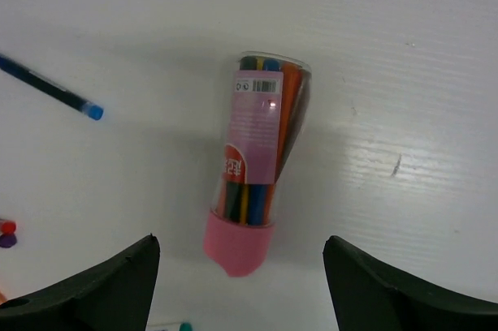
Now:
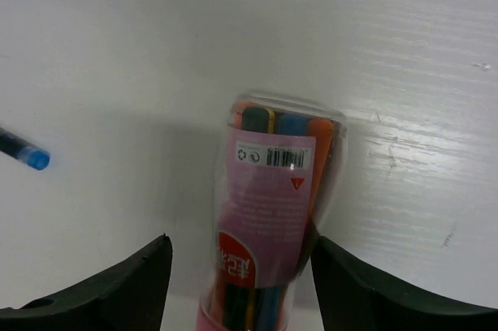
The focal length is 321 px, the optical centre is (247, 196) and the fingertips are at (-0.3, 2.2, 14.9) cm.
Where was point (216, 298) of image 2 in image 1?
[221, 197]
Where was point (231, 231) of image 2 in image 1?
[231, 142]
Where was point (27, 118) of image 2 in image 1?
[89, 81]
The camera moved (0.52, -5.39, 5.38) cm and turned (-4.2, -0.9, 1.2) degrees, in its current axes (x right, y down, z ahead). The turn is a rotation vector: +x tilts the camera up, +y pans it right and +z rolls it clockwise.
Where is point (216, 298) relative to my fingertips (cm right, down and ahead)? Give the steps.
In image 1: (221, 197)
Lens distortion: small
Without the rotation = (221, 197) rotated by (4.2, 0.9, -1.2) degrees = (226, 174)
Shift in y = 174 - 298 = -124 px
Pixels from centre = 174 - 196 = -22 px
Depth = (focal length * move down - pixels from centre * move ahead) / shift = (321 * (-5.39) - (-22) * 5.38) / (-124) = (-1730.19 - (-118.36)) / (-124) = -1611.83 / (-124) = 13.0 cm
Right of the camera = (x - centre x) * depth / focal length = (216 - 247) * 13.0 / 321 = -1.3 cm
Down from the camera = (y - centre y) * depth / focal length = (298 - 196) * 13.0 / 321 = 4.1 cm
Offset = (right, down, depth) - fingertips = (-1.3, 4.1, 13.0) - (-0.3, 2.2, 14.9) = (-1.0, 1.9, -1.9) cm
If I closed now, would that point be between the fingertips? maybe
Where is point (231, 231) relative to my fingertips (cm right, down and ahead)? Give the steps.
In image 1: (231, 142)
Lens distortion: small
Without the rotation = (231, 142) rotated by (4.2, 0.9, -1.2) degrees = (234, 118)
Shift in y = 118 - 231 = -113 px
Pixels from centre = 118 - 196 = -78 px
Depth = (focal length * move down - pixels from centre * move ahead) / shift = (321 * (-5.39) - (-78) * 5.38) / (-113) = (-1730.19 - (-419.64)) / (-113) = -1310.55 / (-113) = 11.6 cm
Right of the camera = (x - centre x) * depth / focal length = (231 - 247) * 11.6 / 321 = -0.6 cm
Down from the camera = (y - centre y) * depth / focal length = (231 - 196) * 11.6 / 321 = 1.3 cm
Offset = (right, down, depth) - fingertips = (-0.6, 1.3, 11.6) - (-0.3, 2.2, 14.9) = (-0.3, -0.9, -3.3) cm
If I closed now, would that point be between the fingertips? no
